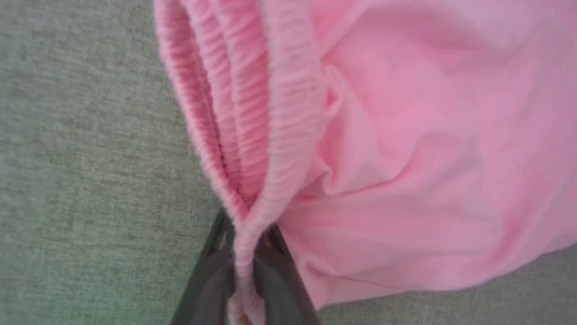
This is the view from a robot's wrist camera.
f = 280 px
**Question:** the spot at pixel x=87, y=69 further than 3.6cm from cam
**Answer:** Yep.

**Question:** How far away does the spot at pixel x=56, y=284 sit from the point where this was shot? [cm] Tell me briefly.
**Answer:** The depth is 7.9cm.

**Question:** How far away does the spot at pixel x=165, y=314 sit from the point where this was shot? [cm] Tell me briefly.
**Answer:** That's 9.0cm.

